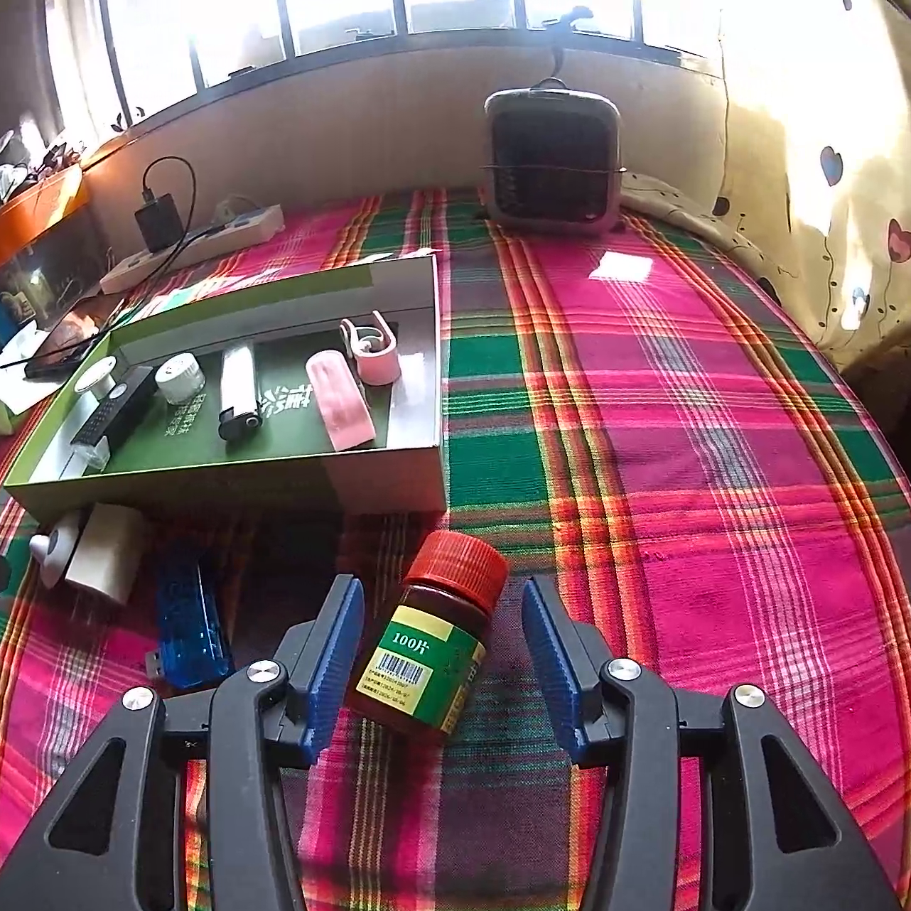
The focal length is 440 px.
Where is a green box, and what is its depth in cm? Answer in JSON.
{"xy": [396, 476], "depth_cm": 14.4}
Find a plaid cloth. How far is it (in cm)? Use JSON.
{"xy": [652, 444], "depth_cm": 17.1}
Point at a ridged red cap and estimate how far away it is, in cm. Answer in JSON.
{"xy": [459, 563], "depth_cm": 11.6}
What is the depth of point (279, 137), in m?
0.406
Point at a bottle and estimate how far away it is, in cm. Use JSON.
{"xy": [411, 684], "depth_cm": 9.7}
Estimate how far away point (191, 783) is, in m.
0.100
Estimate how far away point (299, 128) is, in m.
0.399
